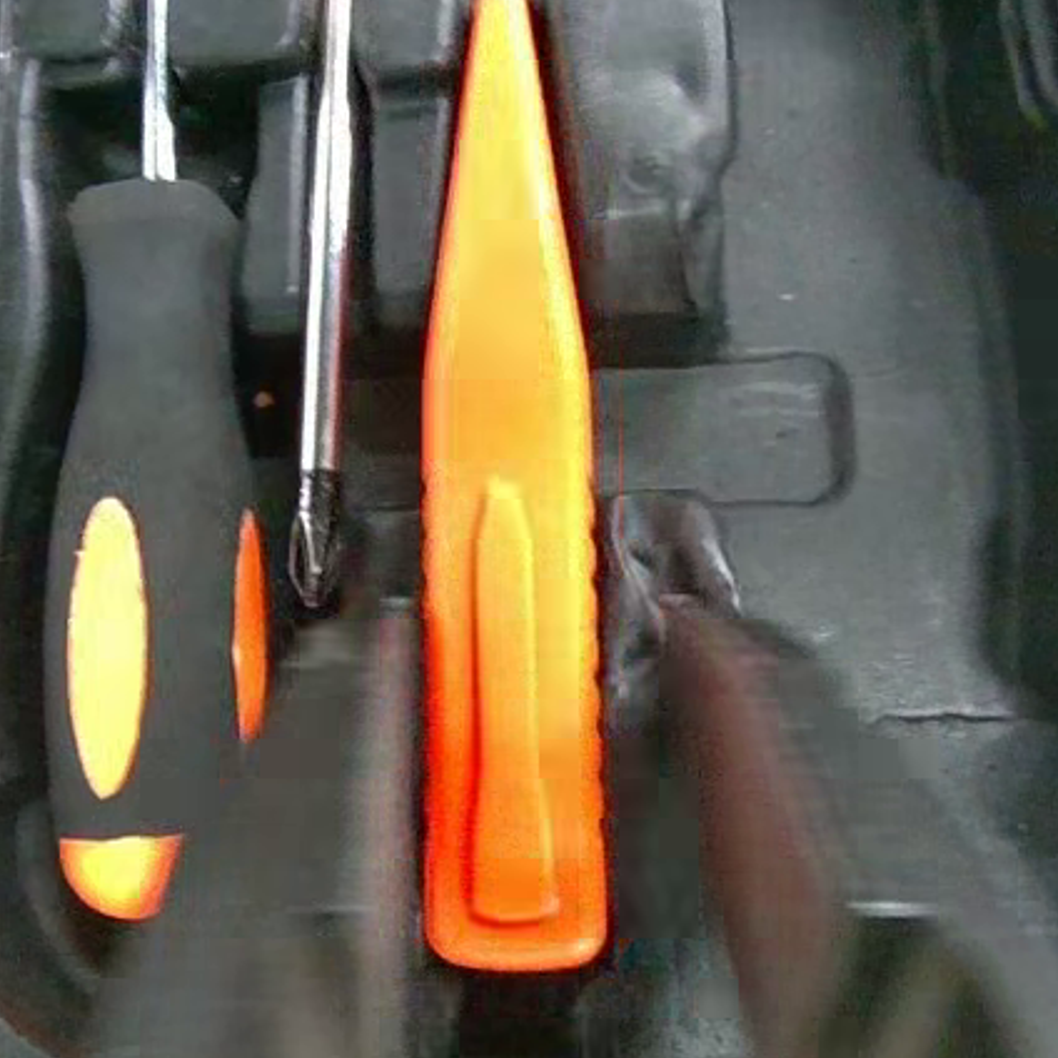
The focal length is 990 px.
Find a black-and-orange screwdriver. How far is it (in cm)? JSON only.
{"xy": [155, 567], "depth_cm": 9.9}
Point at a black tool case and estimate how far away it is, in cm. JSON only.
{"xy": [917, 235], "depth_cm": 11.8}
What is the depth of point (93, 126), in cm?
11.3
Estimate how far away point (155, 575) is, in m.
0.10
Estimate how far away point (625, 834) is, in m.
0.10
